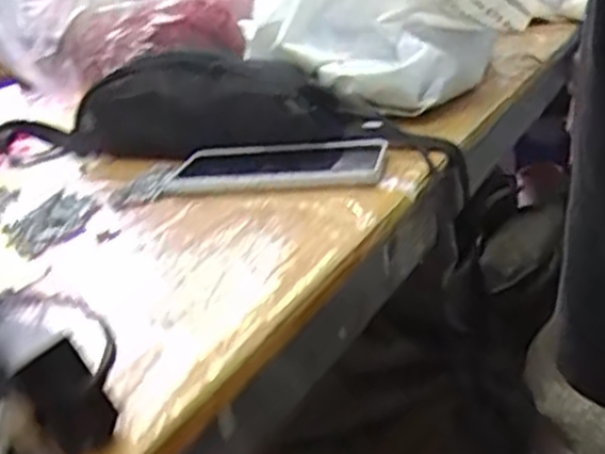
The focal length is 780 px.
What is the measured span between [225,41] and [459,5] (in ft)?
0.992

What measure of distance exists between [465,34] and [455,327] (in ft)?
1.196

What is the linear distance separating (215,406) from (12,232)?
28.8 centimetres

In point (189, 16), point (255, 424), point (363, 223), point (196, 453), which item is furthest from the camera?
point (189, 16)

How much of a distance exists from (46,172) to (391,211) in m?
0.379

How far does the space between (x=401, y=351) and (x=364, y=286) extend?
48.2 centimetres

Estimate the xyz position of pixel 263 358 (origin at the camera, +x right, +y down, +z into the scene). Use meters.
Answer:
(-0.020, 0.067, 0.398)

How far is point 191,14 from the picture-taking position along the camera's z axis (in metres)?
0.914

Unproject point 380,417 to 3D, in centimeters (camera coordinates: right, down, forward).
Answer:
(9.3, 22.7, 93.9)

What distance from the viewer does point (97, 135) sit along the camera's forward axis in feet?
2.470

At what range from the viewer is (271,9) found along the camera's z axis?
0.807 meters

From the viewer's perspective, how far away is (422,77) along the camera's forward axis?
2.306 ft

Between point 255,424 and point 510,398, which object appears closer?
point 255,424

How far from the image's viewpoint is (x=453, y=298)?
1000 millimetres

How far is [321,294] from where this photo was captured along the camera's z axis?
17.84 inches

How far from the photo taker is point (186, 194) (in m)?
0.606

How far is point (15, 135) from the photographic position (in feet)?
2.613

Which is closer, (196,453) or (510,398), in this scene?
(196,453)

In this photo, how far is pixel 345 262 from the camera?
0.481m

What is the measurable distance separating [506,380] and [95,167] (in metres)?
0.589

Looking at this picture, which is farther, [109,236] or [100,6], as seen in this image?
[100,6]

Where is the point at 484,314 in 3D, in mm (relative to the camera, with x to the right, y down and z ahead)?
(233, 113, 1015)

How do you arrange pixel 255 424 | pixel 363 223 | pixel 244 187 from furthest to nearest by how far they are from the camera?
pixel 244 187 → pixel 363 223 → pixel 255 424
